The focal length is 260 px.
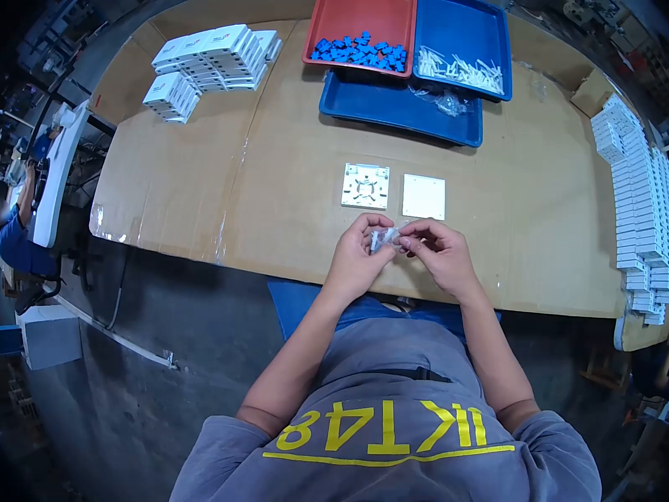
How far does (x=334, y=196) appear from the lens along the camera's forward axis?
497mm

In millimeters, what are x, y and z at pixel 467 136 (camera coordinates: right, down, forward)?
(288, -254, 470)

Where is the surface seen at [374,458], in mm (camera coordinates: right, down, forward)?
(37, 207, 194)

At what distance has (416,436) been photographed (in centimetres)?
21.3

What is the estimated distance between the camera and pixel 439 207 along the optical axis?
47.6 centimetres

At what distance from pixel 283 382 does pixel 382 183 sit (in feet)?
1.311

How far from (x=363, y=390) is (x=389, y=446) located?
3.94 inches

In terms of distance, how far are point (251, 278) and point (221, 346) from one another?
0.420m

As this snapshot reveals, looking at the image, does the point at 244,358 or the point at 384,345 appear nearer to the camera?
the point at 384,345

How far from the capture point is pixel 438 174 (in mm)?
485

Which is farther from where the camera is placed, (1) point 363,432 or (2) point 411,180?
(2) point 411,180

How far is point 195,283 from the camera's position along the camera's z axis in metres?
1.251

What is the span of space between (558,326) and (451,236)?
1314 mm

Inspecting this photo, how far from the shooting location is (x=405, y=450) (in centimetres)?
20.0

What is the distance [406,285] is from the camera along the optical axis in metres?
0.470

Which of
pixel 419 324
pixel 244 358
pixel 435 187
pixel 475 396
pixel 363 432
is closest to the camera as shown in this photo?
pixel 363 432

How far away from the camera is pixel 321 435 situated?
0.750ft

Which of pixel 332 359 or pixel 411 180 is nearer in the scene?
pixel 332 359

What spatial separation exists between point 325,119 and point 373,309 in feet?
1.375

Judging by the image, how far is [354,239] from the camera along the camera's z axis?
36.2 centimetres

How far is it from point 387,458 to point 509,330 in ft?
4.908

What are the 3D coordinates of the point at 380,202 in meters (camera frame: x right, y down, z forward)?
(0.088, -0.094, 0.488)

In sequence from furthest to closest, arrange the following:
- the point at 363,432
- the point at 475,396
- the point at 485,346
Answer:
the point at 485,346
the point at 475,396
the point at 363,432
